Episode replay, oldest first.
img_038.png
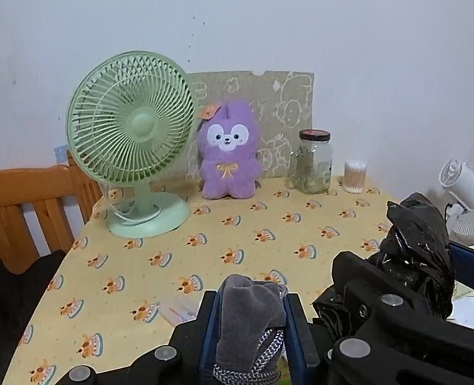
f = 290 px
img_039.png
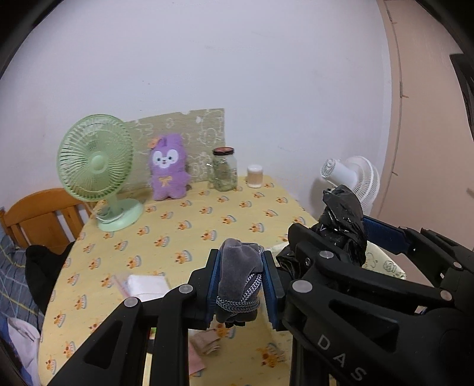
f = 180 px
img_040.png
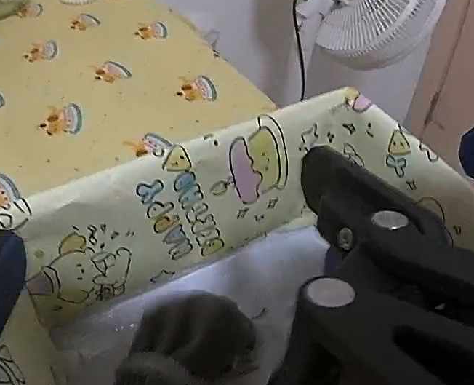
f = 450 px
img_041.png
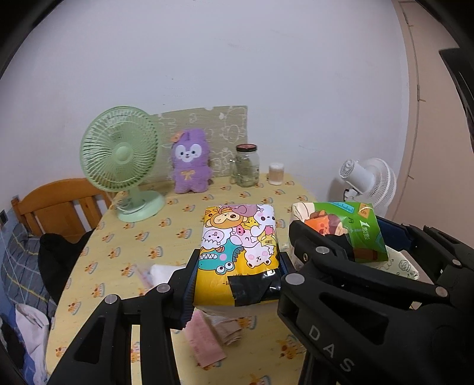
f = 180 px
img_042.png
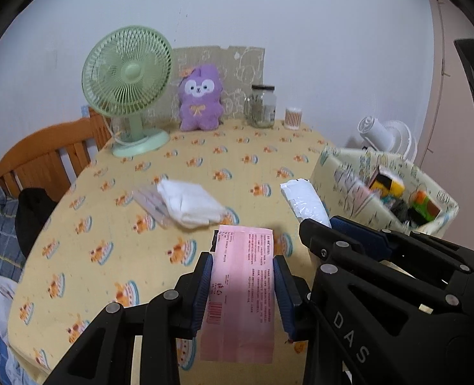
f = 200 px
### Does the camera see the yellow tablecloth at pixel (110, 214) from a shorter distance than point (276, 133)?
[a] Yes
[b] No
a

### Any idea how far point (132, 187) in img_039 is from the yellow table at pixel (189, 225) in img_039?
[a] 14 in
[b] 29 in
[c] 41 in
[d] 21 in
a

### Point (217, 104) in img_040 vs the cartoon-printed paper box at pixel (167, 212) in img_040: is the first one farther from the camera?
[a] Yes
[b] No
a

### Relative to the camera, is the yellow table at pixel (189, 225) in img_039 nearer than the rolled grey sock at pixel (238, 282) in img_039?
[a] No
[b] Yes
a

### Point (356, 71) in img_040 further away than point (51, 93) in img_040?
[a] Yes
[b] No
a

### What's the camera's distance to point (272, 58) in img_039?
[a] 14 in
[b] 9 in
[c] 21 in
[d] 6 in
c

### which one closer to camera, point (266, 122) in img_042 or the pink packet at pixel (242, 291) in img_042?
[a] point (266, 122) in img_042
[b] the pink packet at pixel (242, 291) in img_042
b

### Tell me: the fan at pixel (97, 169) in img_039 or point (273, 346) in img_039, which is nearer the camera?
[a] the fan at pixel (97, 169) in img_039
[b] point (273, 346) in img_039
b

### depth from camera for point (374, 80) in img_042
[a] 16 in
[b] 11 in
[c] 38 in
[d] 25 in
d

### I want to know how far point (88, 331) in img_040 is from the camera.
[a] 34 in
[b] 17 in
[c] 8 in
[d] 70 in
c

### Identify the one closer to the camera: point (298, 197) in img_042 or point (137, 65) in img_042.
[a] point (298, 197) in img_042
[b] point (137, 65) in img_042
a

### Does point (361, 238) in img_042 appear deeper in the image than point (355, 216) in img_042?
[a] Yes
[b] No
b

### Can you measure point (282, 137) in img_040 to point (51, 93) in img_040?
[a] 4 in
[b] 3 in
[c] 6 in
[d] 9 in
d

